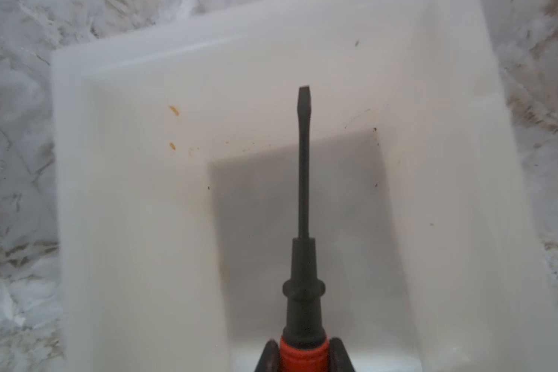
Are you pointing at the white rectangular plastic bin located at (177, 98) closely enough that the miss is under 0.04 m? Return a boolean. false
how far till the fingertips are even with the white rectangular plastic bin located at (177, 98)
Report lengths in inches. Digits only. 1
